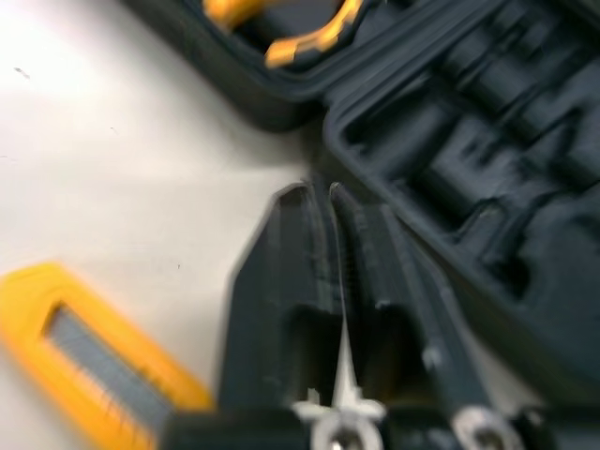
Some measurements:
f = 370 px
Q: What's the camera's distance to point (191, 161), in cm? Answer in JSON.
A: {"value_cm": 12.2}
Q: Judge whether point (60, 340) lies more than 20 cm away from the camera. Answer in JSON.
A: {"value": false}
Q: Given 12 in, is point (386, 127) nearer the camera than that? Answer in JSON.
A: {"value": true}
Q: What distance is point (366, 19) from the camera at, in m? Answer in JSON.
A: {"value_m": 0.150}
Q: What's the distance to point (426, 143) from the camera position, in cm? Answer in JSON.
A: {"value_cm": 13.2}
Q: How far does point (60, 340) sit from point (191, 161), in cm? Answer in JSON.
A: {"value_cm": 6.4}
